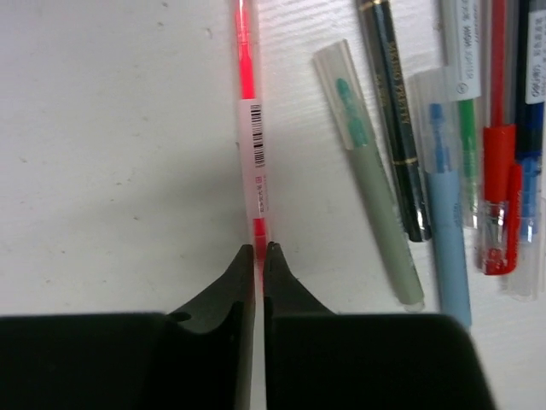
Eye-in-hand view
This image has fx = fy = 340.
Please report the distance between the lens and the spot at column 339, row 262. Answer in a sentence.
The camera is separated from the spot at column 339, row 262 by 6.2 in.
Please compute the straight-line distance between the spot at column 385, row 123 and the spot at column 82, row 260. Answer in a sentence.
From the spot at column 385, row 123 to the spot at column 82, row 260 it is 6.1 in.
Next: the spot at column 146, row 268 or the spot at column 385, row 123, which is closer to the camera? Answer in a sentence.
Measured from the camera, the closer of the spot at column 146, row 268 and the spot at column 385, row 123 is the spot at column 385, row 123.
